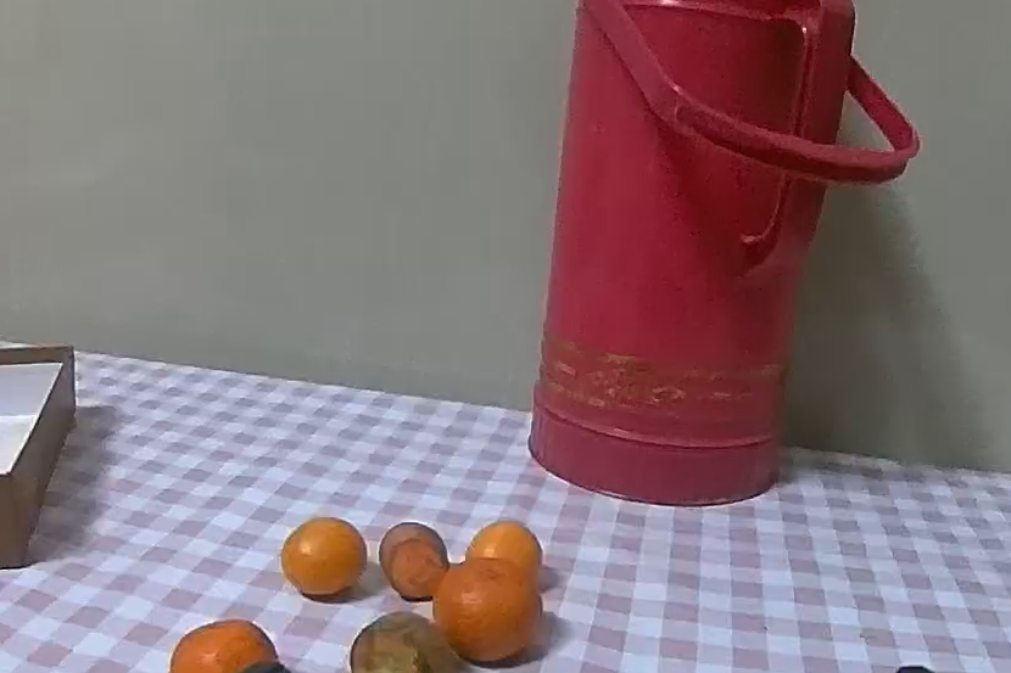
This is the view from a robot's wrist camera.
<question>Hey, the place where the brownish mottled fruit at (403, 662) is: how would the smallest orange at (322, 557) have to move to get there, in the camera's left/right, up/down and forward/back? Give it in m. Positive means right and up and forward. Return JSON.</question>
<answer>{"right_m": 0.046, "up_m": -0.029, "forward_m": -0.059}</answer>
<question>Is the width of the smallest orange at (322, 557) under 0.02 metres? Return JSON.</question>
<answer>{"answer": false}</answer>
